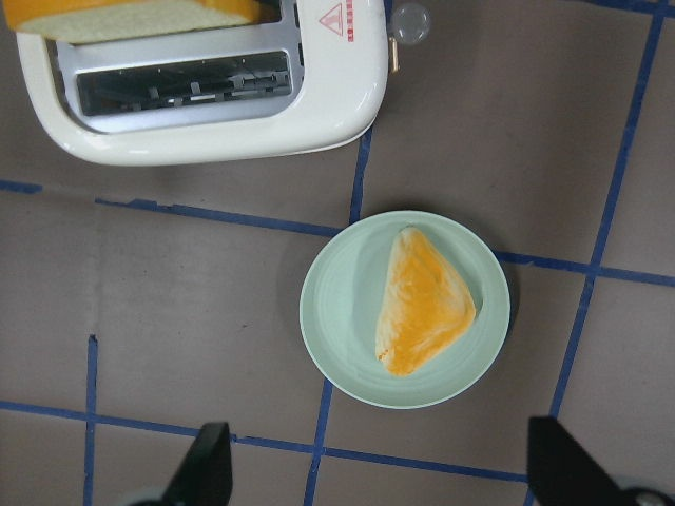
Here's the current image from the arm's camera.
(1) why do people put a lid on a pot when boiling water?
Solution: it keeps the heat in so the water boils faster.
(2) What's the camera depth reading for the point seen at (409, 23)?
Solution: 30.0 cm
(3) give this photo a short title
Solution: snack beside a toaster
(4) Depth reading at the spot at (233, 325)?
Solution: 49.3 cm
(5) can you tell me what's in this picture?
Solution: a triangular piece of bread-like food sits on a pale green plate, near a white appliance with bread on top, on a brownish surface marked with blue lines.
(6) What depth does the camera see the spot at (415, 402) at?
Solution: 48.8 cm
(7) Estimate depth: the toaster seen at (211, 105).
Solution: 29.8 cm
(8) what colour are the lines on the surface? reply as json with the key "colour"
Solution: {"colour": "blue"}
